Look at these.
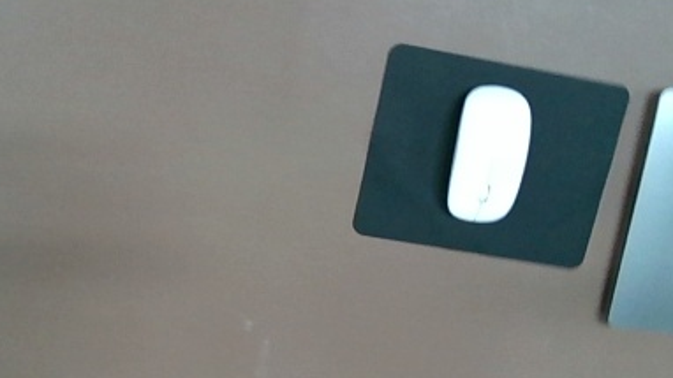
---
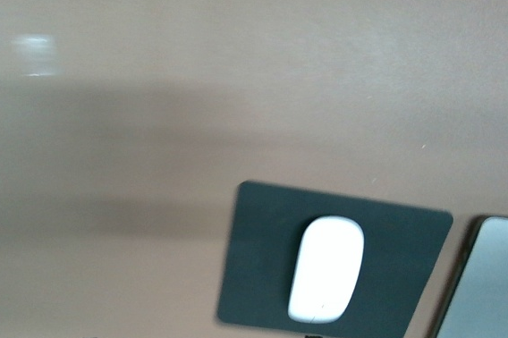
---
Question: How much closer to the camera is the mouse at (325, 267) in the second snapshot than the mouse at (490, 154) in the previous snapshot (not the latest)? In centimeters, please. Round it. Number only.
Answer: 23

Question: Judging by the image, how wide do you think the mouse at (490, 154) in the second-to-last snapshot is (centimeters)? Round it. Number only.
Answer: 6

